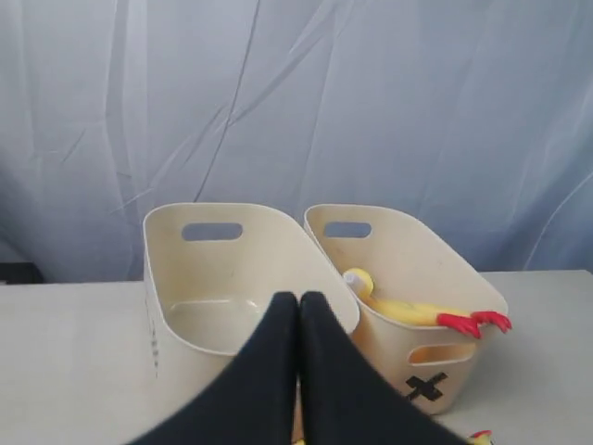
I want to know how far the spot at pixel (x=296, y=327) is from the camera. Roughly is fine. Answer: 10 cm
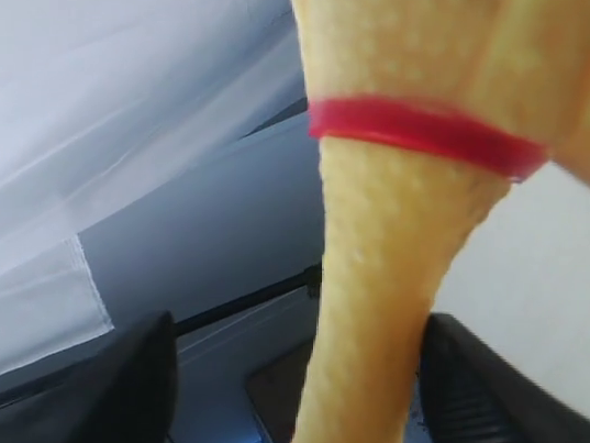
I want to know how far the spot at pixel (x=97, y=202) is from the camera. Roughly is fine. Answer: 65 cm
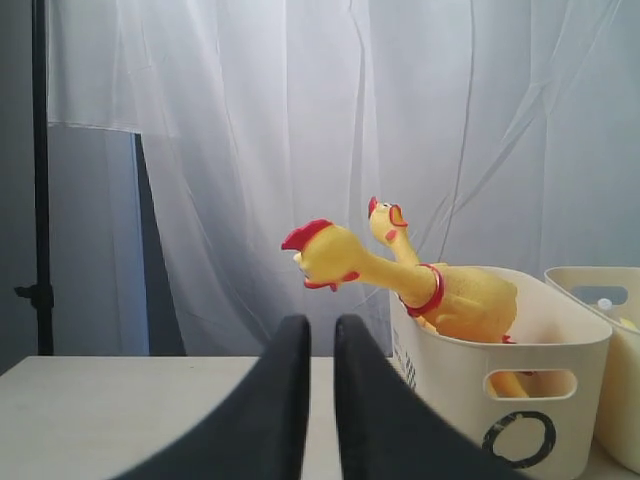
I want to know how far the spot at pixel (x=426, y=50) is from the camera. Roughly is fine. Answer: 79 cm
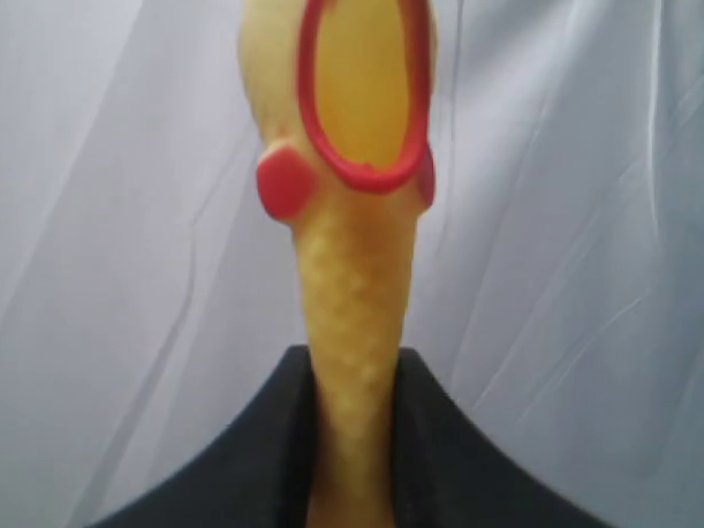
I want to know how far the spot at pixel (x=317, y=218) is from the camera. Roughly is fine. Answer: 10 cm
